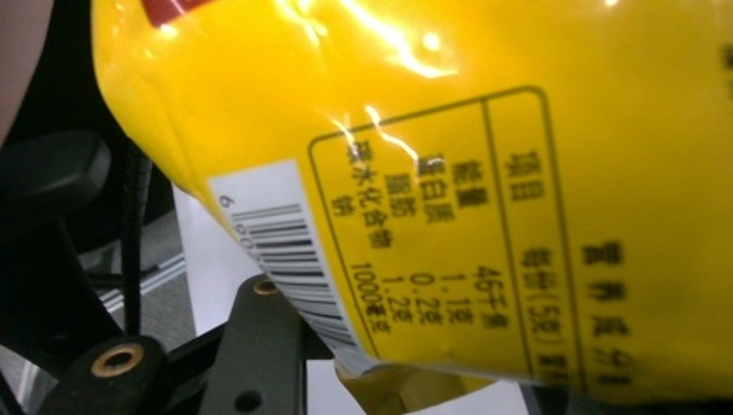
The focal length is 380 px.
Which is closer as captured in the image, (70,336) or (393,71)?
(393,71)

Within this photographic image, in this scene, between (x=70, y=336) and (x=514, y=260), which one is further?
(x=70, y=336)

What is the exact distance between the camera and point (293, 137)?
5.6 cm

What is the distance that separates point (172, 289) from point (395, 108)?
1.332 metres

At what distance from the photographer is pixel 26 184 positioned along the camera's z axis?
219mm

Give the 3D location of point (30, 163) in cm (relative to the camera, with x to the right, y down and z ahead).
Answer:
(-21.2, -2.8, 23.6)

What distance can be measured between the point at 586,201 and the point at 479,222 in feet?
0.044

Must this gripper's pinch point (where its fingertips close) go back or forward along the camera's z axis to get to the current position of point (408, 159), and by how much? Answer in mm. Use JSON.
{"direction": "back", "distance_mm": 60}

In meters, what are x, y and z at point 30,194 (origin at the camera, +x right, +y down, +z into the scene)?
(-0.192, -0.007, 0.213)

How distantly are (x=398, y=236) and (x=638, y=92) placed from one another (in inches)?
1.36

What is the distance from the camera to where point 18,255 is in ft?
0.771

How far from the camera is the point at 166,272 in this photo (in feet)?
4.116

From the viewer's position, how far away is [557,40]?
4.5 centimetres

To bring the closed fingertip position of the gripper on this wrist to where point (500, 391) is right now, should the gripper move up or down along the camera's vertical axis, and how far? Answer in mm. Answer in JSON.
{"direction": "down", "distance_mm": 67}

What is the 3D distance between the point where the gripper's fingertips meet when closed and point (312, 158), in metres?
0.061

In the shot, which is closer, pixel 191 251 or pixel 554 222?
pixel 554 222

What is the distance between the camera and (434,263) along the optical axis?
5.5 cm

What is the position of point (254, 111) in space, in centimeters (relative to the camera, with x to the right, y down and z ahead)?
(-1.7, -1.4, 5.6)

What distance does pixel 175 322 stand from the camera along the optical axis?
111.0cm

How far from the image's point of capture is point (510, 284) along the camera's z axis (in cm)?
5.4

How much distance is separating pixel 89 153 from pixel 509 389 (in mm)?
279

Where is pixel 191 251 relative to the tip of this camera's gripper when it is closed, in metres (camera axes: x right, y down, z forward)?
(-0.127, 0.024, 0.141)

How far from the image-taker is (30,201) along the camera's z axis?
0.213 meters

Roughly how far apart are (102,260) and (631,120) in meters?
1.619

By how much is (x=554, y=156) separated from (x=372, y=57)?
0.027m
